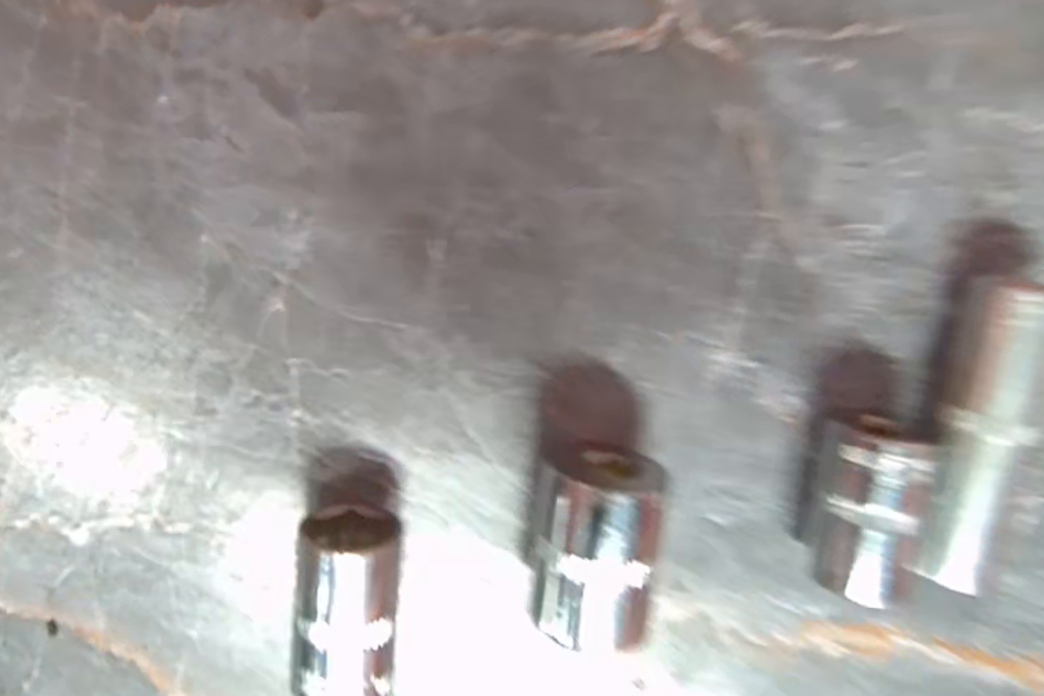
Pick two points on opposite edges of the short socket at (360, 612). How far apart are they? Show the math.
Actual size ≈ 1.5 cm
Endpoints: (295, 608), (396, 615)
Size in pixels = √((396 - 295)² + (615 - 608)²) = 101 px
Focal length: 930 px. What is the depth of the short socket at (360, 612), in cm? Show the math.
Depth = focal length × actual size / size in pixels = 930 × 1.5 / 101 = 13.8 cm
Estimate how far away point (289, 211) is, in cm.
14.4
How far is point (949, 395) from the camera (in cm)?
15.1
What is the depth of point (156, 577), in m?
0.151
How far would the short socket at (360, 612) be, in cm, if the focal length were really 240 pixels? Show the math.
Depth = focal length × actual size / size in pixels = 240 × 1.5 / 101 = 3.6 cm
